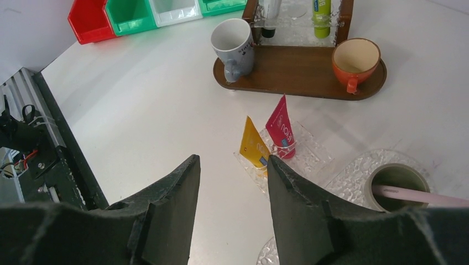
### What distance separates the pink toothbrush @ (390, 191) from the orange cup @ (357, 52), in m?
0.204 m

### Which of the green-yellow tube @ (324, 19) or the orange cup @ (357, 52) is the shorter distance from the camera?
the orange cup

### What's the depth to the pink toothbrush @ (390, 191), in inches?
11.9 in

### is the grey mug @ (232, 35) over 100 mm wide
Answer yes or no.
no

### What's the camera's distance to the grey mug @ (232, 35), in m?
0.408 m

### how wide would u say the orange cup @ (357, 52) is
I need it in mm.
66 mm

